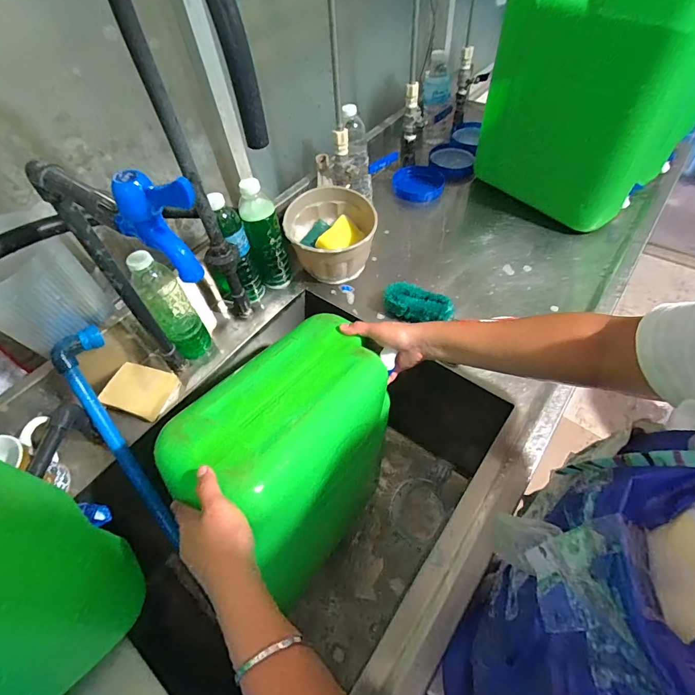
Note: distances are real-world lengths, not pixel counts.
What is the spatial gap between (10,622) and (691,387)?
55.1 centimetres

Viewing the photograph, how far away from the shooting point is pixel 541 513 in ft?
1.249

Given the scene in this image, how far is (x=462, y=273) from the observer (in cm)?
74.8

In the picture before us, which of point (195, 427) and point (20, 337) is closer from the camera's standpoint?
point (195, 427)

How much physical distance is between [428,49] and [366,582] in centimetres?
131.9

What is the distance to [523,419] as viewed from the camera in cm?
56.6

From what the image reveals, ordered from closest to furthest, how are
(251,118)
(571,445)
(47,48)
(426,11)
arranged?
(251,118) → (47,48) → (426,11) → (571,445)

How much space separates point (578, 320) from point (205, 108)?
2.317 ft

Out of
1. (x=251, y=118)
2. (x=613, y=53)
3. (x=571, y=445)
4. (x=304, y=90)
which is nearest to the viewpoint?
(x=251, y=118)

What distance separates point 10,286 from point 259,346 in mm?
353

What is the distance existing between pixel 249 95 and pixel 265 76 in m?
0.529

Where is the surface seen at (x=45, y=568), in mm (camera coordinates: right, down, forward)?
(-248, 180, 331)

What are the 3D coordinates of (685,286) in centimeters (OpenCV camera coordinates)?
(162.3, -29.9, 186.3)

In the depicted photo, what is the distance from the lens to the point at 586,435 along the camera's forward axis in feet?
4.635

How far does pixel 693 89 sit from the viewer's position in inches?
25.65

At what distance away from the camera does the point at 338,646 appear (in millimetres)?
711

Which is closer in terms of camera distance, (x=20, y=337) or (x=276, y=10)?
(x=20, y=337)

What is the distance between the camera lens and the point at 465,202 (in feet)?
2.831

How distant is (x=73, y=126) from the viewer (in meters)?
0.554

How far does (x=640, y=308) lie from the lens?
177.1 centimetres

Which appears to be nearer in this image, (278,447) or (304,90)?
(278,447)

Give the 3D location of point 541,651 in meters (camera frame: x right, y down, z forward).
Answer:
(0.120, 0.187, 0.250)

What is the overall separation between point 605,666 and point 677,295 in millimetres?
2225
